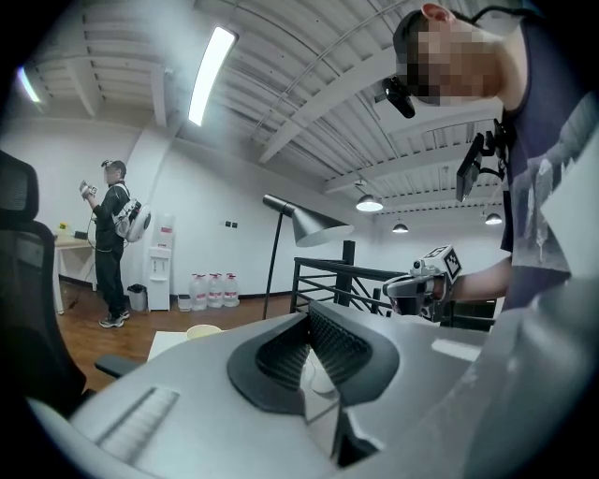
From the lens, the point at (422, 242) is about 3.59 meters away.
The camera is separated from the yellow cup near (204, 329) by 0.27 meters.
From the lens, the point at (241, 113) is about 1.66 meters away.
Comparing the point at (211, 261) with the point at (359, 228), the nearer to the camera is the point at (211, 261).
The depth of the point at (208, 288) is 1.88 meters.
